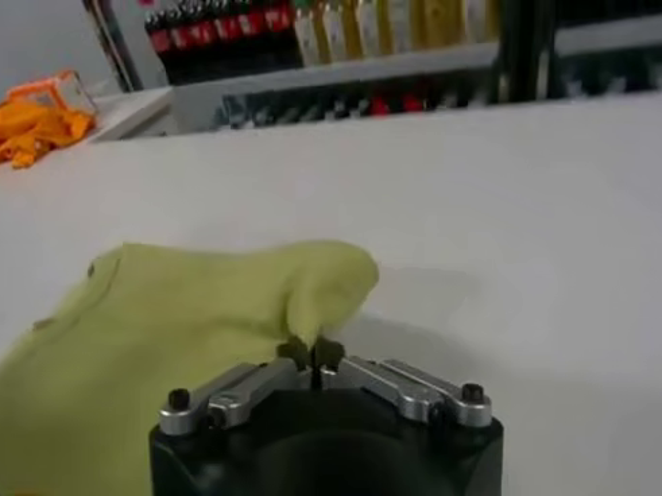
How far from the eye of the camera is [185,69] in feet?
3.863

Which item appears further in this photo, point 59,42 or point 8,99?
point 59,42

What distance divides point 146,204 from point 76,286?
0.508 ft

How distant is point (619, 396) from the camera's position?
0.219 metres

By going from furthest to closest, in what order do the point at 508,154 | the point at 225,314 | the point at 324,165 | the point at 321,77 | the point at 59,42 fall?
the point at 59,42
the point at 321,77
the point at 324,165
the point at 508,154
the point at 225,314

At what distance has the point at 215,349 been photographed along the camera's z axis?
0.892 feet

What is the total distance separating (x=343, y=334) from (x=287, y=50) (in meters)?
0.950

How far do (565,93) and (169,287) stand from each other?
3.278 feet

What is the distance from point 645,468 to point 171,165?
54.6 centimetres

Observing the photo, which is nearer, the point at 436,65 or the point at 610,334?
the point at 610,334

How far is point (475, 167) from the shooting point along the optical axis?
16.04 inches

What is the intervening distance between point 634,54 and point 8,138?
1.305 meters

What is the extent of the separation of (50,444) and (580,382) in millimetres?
283

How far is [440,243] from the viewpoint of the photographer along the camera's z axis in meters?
0.336

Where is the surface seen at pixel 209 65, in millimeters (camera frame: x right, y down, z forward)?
(-318, -476, 1150)

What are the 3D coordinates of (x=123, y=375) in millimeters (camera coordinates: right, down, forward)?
(-128, 78, 265)

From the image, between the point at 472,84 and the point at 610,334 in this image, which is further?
the point at 472,84

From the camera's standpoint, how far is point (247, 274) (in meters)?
0.302

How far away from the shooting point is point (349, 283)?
0.263 meters

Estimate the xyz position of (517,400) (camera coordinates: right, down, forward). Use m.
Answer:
(0.092, 0.076, 0.227)

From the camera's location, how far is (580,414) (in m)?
0.216

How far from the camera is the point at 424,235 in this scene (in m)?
0.347

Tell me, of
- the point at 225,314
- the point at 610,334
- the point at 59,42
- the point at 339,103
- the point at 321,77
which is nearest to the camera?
the point at 610,334
